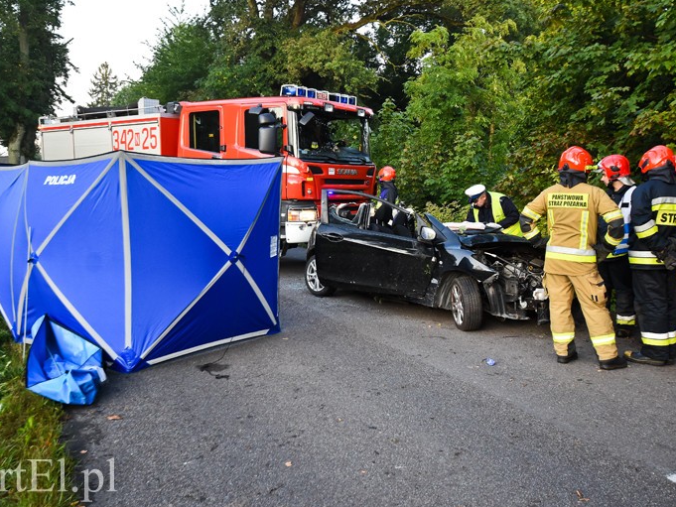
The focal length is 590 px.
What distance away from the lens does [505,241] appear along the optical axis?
21.4 ft

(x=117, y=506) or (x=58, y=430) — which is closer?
(x=117, y=506)

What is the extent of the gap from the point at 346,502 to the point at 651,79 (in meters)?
5.75

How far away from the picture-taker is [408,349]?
585 cm

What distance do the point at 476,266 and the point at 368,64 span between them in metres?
23.6

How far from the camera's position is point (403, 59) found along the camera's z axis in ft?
91.3

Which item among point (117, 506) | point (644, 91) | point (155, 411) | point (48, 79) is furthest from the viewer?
point (48, 79)

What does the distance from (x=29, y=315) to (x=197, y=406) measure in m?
2.47

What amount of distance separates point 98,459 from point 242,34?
2195cm

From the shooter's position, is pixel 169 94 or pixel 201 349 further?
pixel 169 94

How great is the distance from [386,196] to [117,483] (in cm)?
631

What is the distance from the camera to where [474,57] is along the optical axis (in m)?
13.4

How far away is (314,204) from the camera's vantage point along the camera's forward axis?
9.76 metres

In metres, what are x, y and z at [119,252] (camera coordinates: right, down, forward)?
(-1.92, -0.01, 5.10)

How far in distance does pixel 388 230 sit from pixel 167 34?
2816 cm

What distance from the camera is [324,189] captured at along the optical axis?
9.19m

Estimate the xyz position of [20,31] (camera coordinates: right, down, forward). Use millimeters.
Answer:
(-15021, -10517, 27334)

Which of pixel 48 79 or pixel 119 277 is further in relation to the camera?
pixel 48 79

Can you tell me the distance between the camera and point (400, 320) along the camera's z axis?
704 centimetres

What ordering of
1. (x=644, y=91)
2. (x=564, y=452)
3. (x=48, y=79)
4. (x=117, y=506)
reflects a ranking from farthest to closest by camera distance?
(x=48, y=79), (x=644, y=91), (x=564, y=452), (x=117, y=506)

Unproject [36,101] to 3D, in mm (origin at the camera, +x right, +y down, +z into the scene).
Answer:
(-14399, -7248, 27595)

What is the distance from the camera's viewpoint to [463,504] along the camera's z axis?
3.09 meters

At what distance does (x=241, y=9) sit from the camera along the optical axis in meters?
23.5
